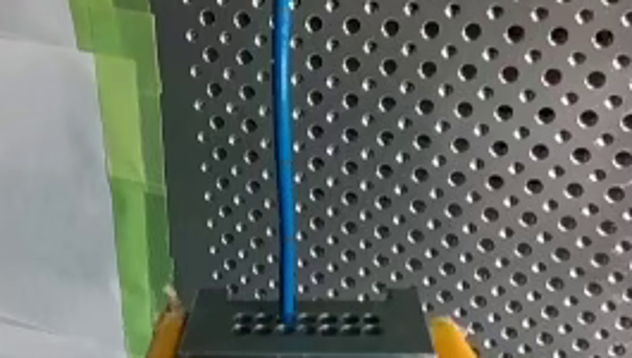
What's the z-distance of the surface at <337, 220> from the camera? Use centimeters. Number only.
43.2
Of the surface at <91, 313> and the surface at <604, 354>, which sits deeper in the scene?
surface at <91, 313>
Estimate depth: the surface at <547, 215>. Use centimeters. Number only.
39.5
